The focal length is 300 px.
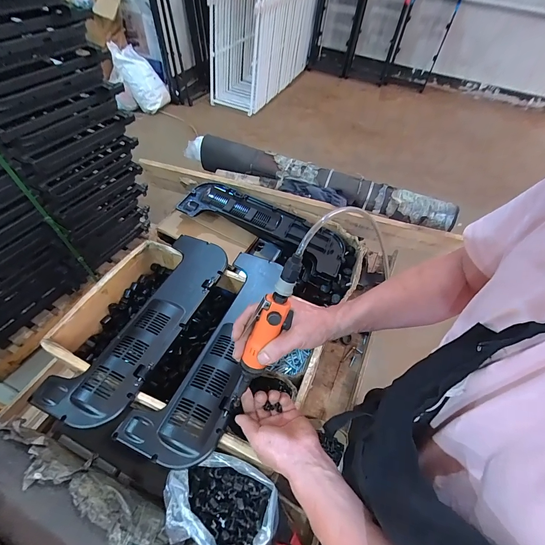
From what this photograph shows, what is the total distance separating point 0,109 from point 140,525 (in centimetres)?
125.3

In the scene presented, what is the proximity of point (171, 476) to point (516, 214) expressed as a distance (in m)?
0.603

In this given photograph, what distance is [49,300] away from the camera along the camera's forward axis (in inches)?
60.88

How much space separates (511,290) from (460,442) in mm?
146

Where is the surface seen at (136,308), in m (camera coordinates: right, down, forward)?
(-0.351, 0.092, 0.772)

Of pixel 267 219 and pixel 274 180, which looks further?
pixel 274 180

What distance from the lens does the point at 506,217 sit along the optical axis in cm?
36.1

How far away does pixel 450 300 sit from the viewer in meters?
0.452

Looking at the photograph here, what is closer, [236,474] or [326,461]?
[326,461]

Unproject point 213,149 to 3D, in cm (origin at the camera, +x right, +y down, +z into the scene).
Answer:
(-23.0, -47.4, 117.2)

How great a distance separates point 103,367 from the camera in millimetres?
561

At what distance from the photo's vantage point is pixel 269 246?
928 mm

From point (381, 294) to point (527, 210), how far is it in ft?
0.658

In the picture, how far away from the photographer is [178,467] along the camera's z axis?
1.578 feet

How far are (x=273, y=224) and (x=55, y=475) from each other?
28.06 inches

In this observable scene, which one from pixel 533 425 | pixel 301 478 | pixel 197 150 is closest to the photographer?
pixel 533 425

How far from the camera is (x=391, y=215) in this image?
991 millimetres

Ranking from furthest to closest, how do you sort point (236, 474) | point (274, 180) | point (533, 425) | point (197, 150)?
1. point (197, 150)
2. point (274, 180)
3. point (236, 474)
4. point (533, 425)

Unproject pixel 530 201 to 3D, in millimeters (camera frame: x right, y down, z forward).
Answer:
(275, -75, 328)

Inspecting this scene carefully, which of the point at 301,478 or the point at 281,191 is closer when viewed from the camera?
the point at 301,478

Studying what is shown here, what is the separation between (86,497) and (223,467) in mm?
204

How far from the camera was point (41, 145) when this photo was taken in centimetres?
113.1

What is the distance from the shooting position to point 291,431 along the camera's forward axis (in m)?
0.461
